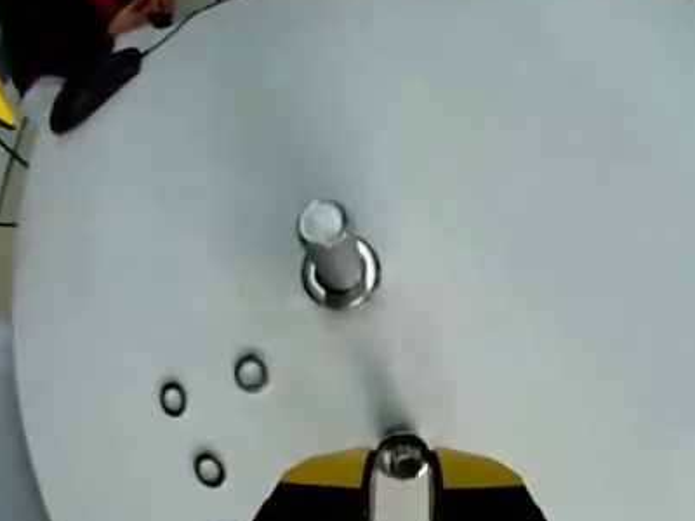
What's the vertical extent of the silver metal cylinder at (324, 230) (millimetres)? Around 67 millimeters
